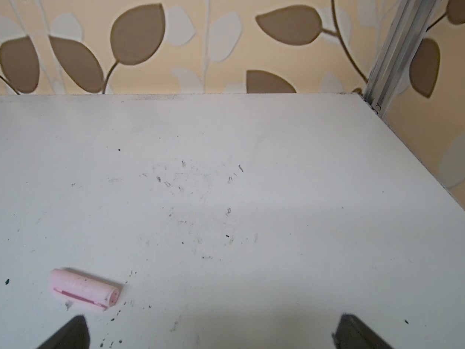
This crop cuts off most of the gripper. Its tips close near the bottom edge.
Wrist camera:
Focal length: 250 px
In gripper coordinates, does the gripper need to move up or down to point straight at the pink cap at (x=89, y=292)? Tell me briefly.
It's down.
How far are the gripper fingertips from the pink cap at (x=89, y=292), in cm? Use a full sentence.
The distance separating the pink cap at (x=89, y=292) from the fingertips is 13.5 cm.
